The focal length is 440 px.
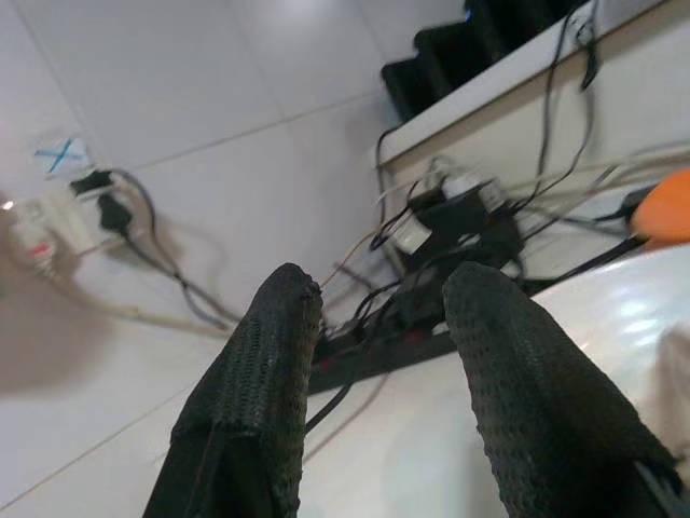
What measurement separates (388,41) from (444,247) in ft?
1.815

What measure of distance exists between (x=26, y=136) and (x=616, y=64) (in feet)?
2.313

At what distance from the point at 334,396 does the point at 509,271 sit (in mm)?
253

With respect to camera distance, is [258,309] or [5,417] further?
[5,417]

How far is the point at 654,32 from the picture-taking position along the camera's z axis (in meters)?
0.450

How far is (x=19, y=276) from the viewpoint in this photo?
0.488 m

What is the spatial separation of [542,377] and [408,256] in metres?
0.571

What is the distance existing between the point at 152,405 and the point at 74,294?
0.167m

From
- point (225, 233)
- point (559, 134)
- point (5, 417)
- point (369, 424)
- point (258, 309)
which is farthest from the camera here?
point (225, 233)

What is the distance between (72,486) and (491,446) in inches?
22.74

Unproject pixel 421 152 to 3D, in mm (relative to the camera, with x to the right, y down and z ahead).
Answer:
(132, -193, 772)

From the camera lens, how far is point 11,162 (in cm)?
51.0

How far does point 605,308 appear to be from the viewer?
0.249m

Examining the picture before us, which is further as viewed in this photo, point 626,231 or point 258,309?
point 626,231

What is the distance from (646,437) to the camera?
5.8 cm

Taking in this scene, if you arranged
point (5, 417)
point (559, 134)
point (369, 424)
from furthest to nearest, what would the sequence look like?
point (559, 134), point (5, 417), point (369, 424)

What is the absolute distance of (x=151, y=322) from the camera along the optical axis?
1.835 feet

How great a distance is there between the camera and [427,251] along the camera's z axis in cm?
61.7

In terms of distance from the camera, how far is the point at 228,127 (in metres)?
0.696

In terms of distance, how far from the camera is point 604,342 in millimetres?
241

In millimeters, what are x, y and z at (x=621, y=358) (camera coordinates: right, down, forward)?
(148, 53, 231)

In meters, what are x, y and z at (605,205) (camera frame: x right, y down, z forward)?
(0.326, -0.069, 0.540)
